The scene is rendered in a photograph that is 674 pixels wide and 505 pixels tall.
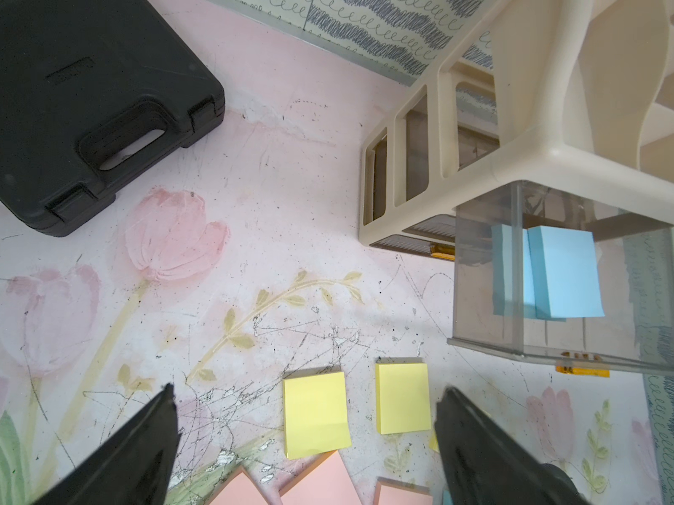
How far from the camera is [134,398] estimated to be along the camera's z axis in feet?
0.895

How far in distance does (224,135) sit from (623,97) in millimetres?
387

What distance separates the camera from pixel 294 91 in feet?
1.364

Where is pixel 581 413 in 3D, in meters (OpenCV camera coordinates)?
(0.403, 0.250, 0.524)

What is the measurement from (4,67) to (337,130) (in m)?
0.367

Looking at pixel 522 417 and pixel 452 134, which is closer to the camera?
pixel 452 134

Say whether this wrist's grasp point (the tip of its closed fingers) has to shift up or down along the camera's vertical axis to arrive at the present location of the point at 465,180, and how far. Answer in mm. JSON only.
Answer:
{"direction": "up", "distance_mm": 104}

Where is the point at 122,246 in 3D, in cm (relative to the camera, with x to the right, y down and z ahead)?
(-23.8, -0.6, 29.1)

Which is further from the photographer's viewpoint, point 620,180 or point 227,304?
point 227,304

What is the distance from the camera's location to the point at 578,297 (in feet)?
0.928

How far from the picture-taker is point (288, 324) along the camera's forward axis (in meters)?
0.351

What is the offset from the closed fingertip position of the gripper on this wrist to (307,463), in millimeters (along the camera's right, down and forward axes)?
(-26, 180, 235)

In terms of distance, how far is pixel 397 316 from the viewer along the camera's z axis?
1.367ft

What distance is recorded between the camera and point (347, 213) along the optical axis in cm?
41.4

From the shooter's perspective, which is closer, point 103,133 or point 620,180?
point 620,180

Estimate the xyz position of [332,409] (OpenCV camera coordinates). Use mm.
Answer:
(-7, 175, 345)

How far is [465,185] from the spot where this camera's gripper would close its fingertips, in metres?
0.209

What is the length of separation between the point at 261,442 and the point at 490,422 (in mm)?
308

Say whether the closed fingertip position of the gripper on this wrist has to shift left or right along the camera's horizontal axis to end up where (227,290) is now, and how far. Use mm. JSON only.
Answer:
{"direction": "left", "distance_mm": 122}

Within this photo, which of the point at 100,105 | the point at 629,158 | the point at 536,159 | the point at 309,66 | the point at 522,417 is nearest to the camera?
the point at 536,159

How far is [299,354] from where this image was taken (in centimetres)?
35.0

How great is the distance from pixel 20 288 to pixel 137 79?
0.228 metres

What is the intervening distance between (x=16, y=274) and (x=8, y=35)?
0.211 m

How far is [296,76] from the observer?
42.2 cm

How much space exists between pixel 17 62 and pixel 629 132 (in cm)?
51.2

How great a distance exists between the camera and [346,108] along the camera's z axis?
1.472 feet

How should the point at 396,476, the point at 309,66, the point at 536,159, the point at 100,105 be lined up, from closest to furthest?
the point at 536,159, the point at 100,105, the point at 396,476, the point at 309,66
